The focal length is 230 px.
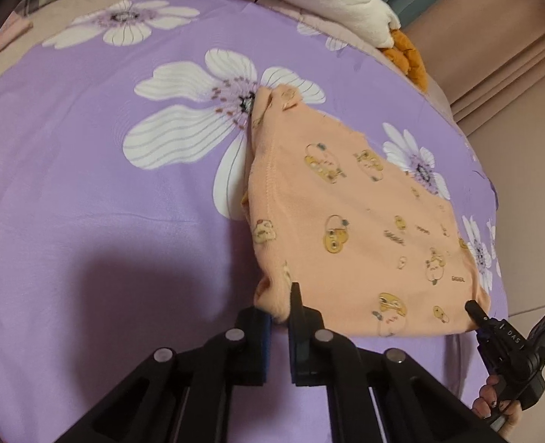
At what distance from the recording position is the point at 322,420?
0.357 feet

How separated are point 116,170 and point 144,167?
1.9 centimetres

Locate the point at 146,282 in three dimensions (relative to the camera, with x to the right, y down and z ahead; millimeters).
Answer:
(-67, 32, 108)

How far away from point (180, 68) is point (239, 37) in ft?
0.519

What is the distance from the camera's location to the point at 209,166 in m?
0.157

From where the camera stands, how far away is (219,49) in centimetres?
23.5

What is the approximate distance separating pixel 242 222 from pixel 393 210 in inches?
6.63

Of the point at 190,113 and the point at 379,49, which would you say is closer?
the point at 190,113

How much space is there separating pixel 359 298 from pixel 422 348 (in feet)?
0.413

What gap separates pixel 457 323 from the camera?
19.7 centimetres

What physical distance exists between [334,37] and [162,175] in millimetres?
522

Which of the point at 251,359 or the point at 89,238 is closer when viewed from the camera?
the point at 251,359

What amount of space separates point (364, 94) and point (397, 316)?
407mm

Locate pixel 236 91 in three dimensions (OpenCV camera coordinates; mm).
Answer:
(-38, -132, 209)

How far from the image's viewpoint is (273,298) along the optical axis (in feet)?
0.331

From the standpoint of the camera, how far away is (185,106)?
17.0 centimetres

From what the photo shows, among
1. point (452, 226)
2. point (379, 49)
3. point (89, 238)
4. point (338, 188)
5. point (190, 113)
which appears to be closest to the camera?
point (89, 238)

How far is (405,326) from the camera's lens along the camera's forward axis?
0.546ft

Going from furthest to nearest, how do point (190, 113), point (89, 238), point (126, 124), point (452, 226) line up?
point (452, 226) → point (190, 113) → point (126, 124) → point (89, 238)

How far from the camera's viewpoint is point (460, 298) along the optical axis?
21.8cm

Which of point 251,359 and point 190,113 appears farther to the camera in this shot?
point 190,113

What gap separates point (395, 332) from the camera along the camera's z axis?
161mm

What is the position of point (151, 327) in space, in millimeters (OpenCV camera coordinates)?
(-63, 53, 99)
